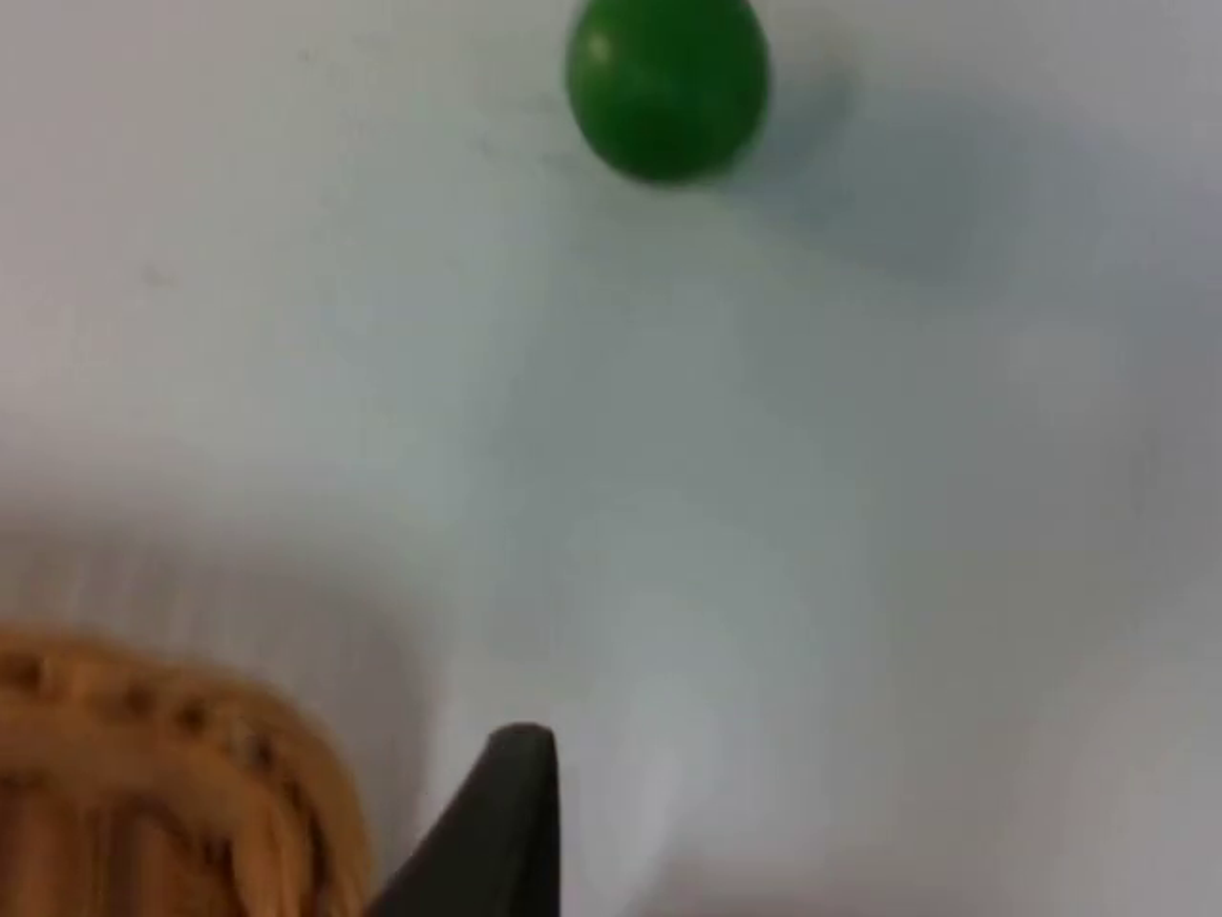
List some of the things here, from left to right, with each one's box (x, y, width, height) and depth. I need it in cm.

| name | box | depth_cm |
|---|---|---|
| brown wicker basket | [0, 629, 370, 288] | 22.7 |
| green ball | [565, 0, 204, 183] | 23.9 |

